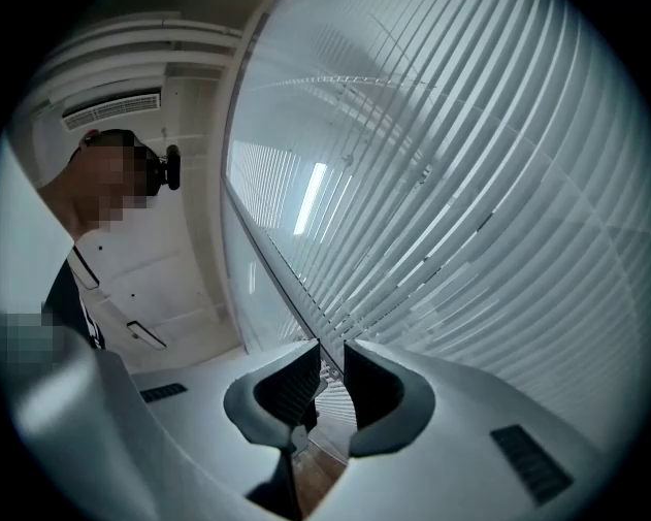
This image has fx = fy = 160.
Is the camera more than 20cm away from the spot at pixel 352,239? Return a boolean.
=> True
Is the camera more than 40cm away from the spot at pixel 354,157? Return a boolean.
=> False
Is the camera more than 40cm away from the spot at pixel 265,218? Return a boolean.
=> True
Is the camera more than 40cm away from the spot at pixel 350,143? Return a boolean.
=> False
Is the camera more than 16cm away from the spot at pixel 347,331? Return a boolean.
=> True
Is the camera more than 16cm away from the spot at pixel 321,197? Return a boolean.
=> True
